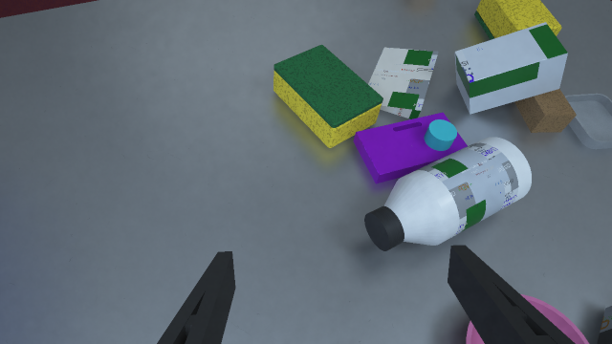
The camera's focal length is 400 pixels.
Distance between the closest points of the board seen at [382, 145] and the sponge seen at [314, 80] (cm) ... 0.4 cm
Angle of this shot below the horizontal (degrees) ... 54 deg
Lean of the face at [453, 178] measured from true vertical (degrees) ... 88 deg
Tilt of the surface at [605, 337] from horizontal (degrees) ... 90 deg
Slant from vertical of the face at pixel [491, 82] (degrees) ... 0 deg
